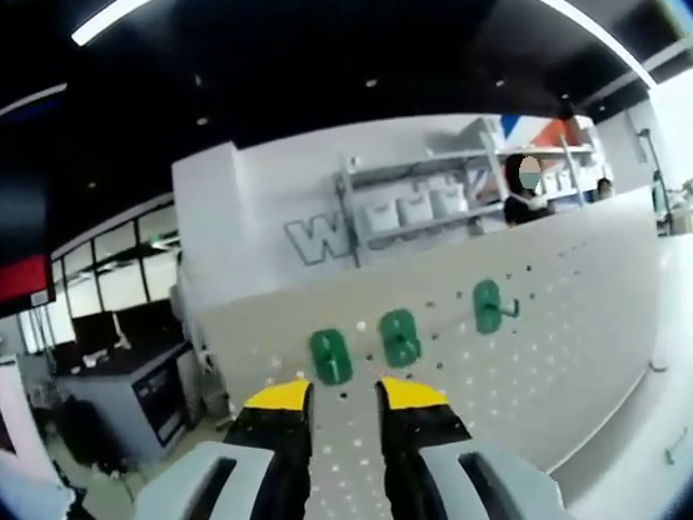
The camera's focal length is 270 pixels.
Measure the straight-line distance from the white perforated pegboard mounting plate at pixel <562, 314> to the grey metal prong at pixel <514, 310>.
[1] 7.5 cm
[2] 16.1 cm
1
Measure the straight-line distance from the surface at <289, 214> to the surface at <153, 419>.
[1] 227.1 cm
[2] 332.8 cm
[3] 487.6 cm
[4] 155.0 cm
1
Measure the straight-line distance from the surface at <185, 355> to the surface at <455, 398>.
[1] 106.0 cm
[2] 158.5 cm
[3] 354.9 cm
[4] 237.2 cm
4
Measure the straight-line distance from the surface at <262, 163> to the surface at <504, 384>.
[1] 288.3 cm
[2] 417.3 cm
1
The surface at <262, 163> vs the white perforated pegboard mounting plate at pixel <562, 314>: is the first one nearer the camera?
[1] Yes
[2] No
2
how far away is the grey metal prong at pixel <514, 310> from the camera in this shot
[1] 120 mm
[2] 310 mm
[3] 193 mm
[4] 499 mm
3
